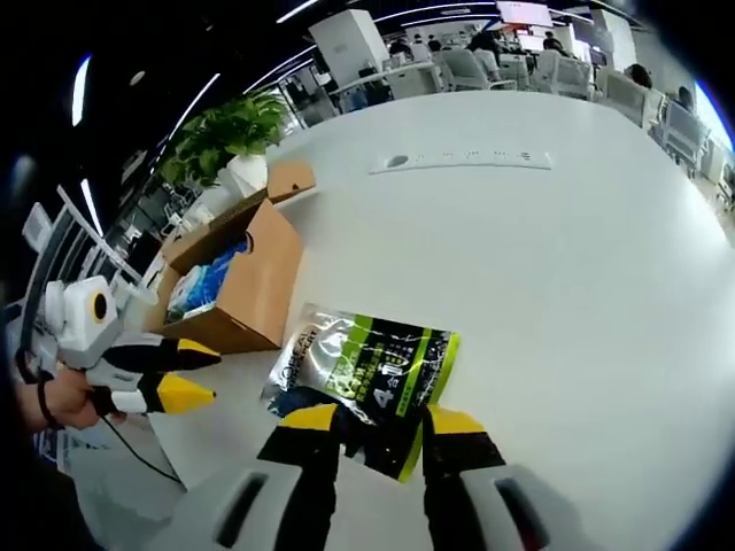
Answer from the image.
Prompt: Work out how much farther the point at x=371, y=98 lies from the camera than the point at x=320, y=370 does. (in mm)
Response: Around 2919 millimeters, I think.

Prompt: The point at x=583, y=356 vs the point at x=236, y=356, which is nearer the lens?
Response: The point at x=583, y=356, it seems.

